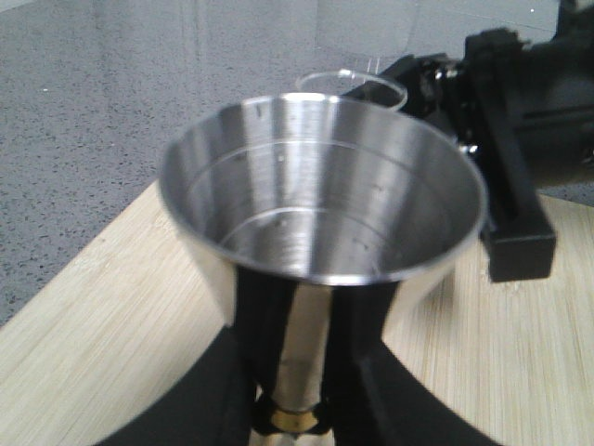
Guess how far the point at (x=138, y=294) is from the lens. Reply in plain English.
The distance between the lens and the point at (x=138, y=294) is 0.194 m.
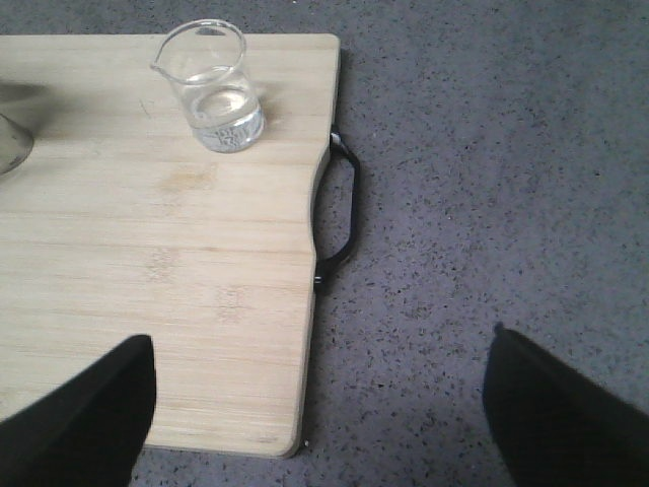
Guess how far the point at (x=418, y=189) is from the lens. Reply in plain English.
The distance between the lens and the point at (x=418, y=189) is 0.309 m.
